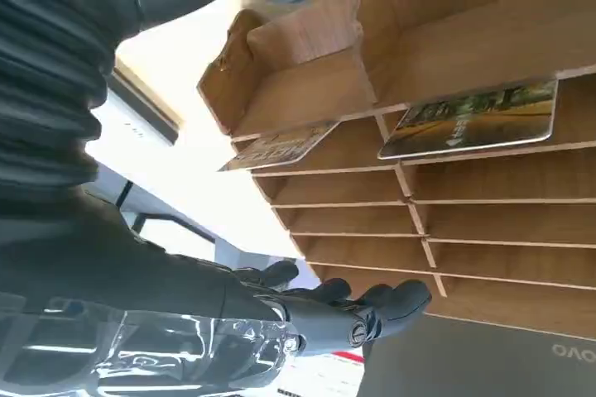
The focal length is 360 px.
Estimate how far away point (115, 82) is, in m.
0.309
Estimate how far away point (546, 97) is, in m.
0.110
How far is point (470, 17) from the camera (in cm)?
15.1
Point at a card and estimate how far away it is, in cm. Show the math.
Location: (471, 118)
Endpoints: (393, 130), (554, 107)
Span in pixels = √((554 - 393)² + (130 - 107)²) = 163 px
Real span ≈ 5.2 cm
Depth = focal length × real span / span in pixels = 360 × 5.2 / 163 = 11.5 cm
